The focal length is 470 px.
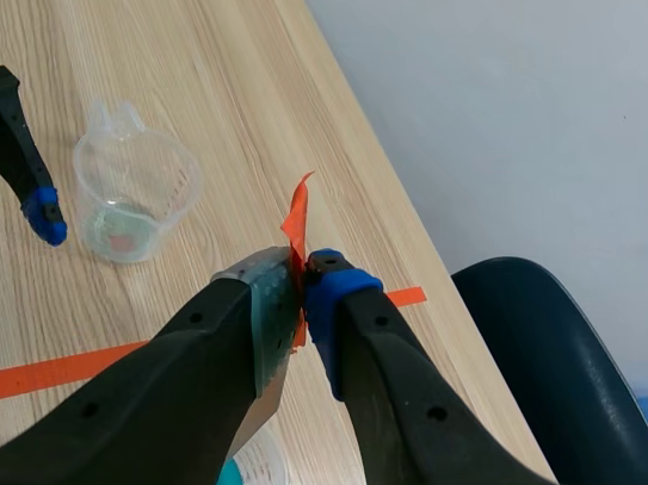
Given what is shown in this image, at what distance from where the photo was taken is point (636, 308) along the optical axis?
1.310m

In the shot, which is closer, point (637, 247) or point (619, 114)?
point (619, 114)

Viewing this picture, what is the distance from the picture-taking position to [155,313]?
39.7 cm

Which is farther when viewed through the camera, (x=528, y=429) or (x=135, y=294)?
(x=528, y=429)

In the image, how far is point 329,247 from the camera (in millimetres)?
534

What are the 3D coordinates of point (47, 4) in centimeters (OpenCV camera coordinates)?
(-30.2, -26.1, 52.8)

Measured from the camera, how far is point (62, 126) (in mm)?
454

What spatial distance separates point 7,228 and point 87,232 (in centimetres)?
6.4

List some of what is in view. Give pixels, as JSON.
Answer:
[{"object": "empty clear beaker", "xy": [137, 194]}]

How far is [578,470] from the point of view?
1.742ft

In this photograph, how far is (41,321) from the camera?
353 mm

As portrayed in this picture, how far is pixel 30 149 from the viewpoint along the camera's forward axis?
25.0 centimetres

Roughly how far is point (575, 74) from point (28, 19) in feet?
2.869

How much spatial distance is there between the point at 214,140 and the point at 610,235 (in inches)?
40.91

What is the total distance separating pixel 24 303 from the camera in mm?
354

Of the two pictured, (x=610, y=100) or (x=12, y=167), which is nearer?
(x=12, y=167)

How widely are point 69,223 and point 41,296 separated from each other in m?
0.071

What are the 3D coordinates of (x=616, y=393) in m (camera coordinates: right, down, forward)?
(0.354, 0.184, 0.537)
